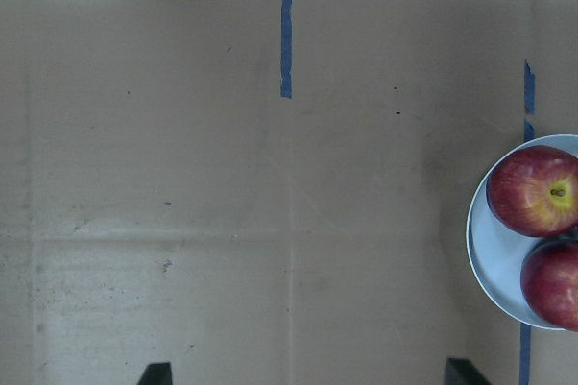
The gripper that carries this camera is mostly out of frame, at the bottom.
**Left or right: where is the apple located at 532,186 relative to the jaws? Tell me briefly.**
Hmm, right.

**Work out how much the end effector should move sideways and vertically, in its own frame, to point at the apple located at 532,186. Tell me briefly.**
It's 19.8 cm right and 5.9 cm up.

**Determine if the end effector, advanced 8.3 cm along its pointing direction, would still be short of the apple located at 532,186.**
yes

